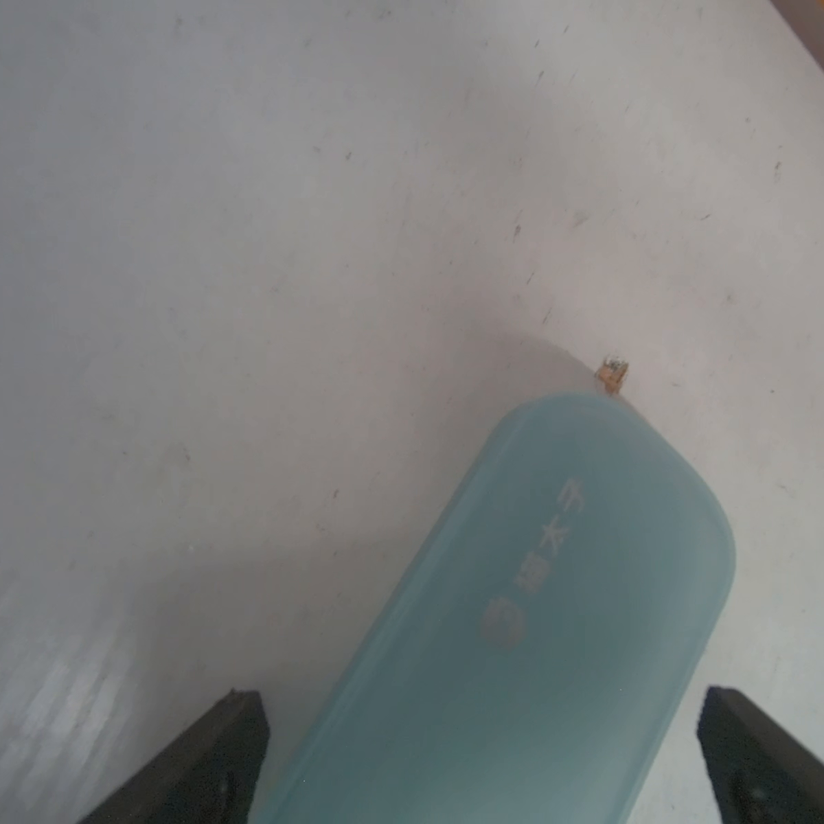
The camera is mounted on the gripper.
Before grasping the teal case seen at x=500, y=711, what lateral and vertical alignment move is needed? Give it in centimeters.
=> right: 0.9, down: 1.7
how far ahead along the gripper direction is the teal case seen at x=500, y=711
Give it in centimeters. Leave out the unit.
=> 1.0
